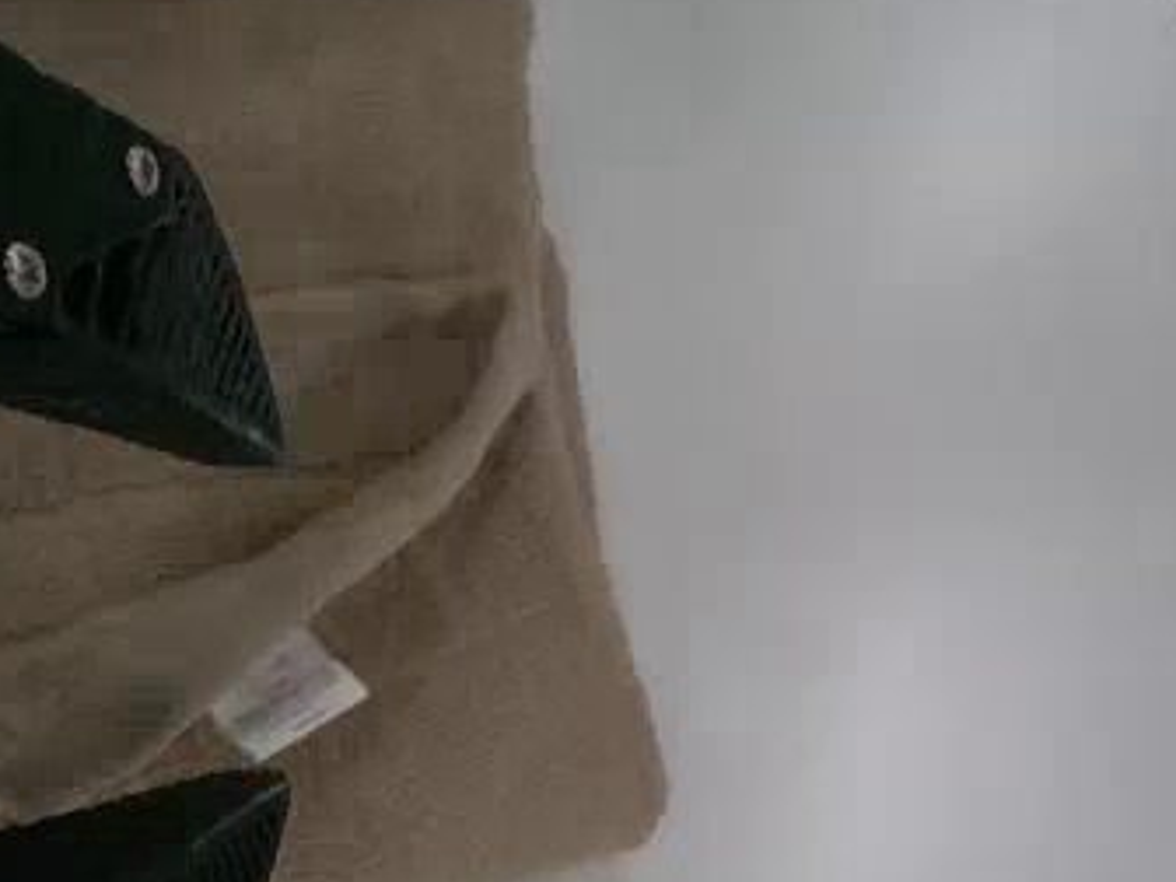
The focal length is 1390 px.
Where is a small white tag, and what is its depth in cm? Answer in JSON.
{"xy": [299, 687], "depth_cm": 31.3}
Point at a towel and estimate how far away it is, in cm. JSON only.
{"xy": [1, 610], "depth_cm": 27.9}
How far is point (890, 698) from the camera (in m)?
0.440
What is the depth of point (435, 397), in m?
0.354
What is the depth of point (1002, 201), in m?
0.597
